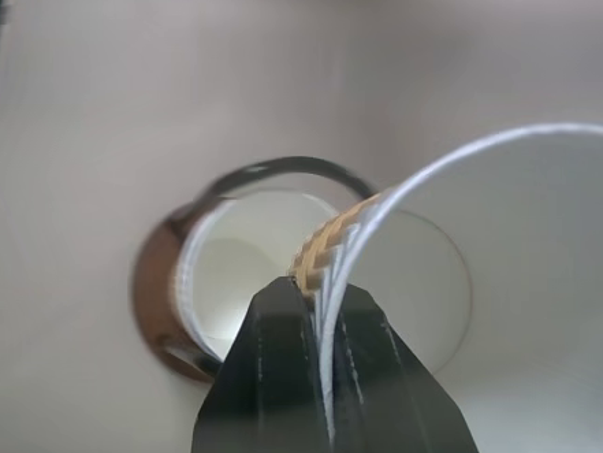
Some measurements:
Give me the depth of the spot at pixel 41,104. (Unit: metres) I'd estimate 0.277 m.
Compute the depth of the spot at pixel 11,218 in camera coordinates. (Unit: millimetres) Roughly 262 mm from the viewpoint.
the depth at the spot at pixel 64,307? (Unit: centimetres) 26.2 cm, roughly.
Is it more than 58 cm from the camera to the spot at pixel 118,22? No.
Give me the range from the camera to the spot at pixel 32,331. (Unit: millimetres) 256 mm from the camera.
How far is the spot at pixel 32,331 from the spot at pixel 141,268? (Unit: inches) Somewhere around 2.4 in.
